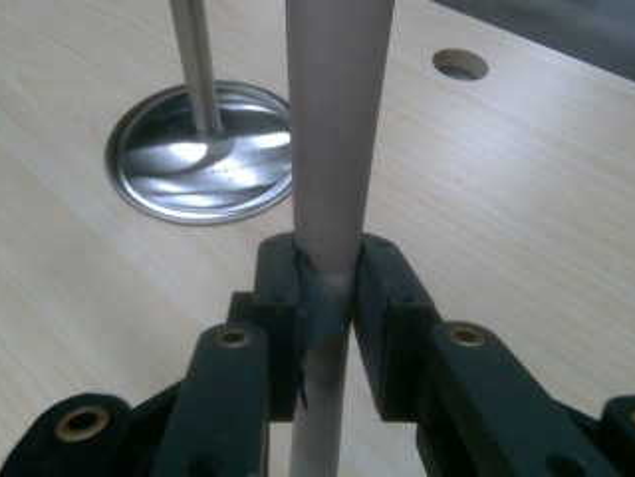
is point <352, 159> further away than 4.1 centimetres from cam
Answer: Yes.
Guess how far point <42, 80> is from the lens. I need it in centimeters. Leave out the unit.
Answer: 33.7
What's the range from the camera to point <52, 235> in centimeters? Leave out the unit.
Answer: 25.4
Which of these two is further from the camera: point <211, 301>, point <556, 243>?
Answer: point <556, 243>
Camera distance of point <102, 40> in centimeters? Leave out the unit.
Answer: 37.4
please estimate depth for point <126, 217>
I need it in centimeters. Leave out the unit.
Answer: 26.6
